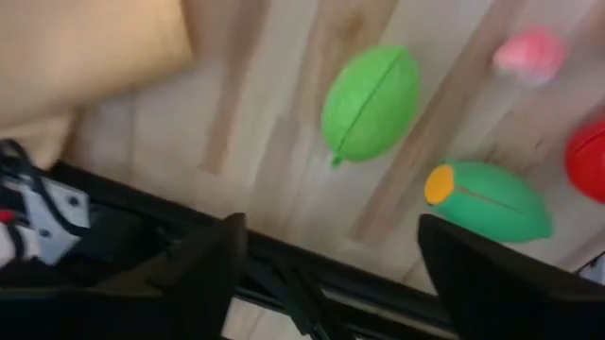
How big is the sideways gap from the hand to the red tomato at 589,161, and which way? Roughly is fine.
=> Around 17 centimetres to the right.
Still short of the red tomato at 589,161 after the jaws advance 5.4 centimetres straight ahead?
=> Yes.
